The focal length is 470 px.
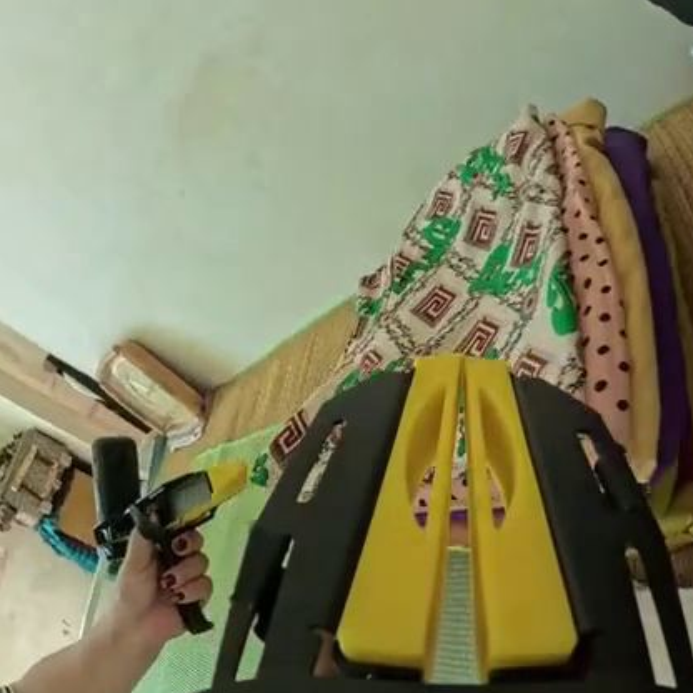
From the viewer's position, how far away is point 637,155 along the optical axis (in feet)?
1.243

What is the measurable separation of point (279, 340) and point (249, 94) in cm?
63.4

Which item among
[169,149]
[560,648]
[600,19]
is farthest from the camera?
[169,149]

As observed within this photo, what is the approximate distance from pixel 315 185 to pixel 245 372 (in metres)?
0.735

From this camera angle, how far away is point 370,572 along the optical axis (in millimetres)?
68

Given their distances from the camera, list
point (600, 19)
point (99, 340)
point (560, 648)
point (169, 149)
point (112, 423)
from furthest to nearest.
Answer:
1. point (112, 423)
2. point (99, 340)
3. point (169, 149)
4. point (600, 19)
5. point (560, 648)

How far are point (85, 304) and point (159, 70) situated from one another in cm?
79.6

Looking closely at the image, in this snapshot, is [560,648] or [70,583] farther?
[70,583]

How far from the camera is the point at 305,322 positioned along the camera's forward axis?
43.61 inches

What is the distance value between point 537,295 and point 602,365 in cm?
8.4

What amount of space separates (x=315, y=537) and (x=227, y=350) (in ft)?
4.086

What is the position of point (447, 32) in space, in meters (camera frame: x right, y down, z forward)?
(0.110, -0.411, 0.527)

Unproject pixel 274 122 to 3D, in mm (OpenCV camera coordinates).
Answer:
(-127, -351, 707)

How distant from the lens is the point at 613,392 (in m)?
0.207

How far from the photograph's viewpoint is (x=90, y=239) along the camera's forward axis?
103.6 centimetres

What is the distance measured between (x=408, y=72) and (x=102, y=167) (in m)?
0.629

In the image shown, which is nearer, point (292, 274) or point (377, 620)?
point (377, 620)

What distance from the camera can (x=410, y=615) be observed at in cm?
6.1

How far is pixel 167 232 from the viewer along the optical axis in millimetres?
965

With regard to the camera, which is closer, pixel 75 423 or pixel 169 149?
pixel 169 149

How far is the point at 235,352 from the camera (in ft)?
4.184

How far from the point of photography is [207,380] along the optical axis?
56.80 inches

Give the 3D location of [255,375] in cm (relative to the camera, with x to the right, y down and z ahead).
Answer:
(-25.2, 7.7, 129.9)
